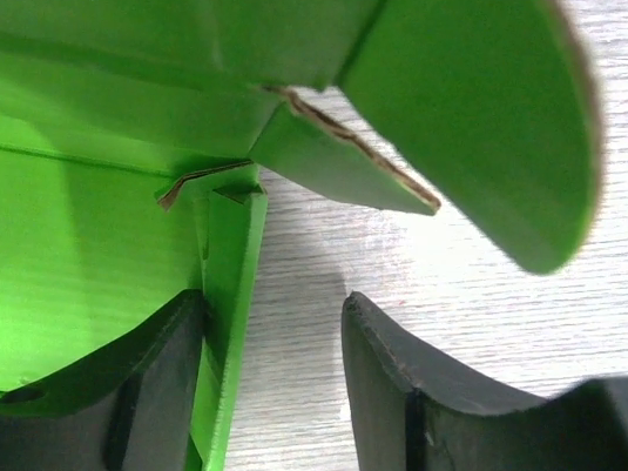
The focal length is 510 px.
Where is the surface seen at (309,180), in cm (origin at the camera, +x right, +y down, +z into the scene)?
(-0.2, -1.5, 13.9)

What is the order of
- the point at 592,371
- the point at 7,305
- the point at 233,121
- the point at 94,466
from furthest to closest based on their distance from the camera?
the point at 592,371
the point at 7,305
the point at 233,121
the point at 94,466

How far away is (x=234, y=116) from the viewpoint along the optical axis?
0.413 ft

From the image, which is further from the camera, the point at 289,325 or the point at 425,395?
the point at 289,325

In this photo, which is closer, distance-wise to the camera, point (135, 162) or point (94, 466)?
point (94, 466)

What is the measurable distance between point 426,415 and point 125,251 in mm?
111

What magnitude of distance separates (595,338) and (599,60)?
0.087 metres

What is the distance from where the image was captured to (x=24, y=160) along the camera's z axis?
143 mm

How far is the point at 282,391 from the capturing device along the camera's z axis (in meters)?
0.161

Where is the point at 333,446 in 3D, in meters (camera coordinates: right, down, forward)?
(0.006, 0.070, 0.168)

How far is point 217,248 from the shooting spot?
147mm

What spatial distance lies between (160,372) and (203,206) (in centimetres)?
6.6

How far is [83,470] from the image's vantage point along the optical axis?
5.9 cm

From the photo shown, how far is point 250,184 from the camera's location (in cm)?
14.4

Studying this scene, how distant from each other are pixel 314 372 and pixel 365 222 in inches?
1.99

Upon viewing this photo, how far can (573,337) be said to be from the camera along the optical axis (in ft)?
0.559

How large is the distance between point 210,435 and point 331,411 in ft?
0.130

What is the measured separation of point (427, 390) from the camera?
0.254 feet

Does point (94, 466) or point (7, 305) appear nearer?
point (94, 466)

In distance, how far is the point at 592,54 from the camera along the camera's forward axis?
0.148 meters

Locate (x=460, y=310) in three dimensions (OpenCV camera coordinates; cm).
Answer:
(4.6, 2.4, 16.2)

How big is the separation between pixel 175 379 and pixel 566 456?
0.277ft

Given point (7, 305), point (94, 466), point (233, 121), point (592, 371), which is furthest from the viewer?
point (592, 371)
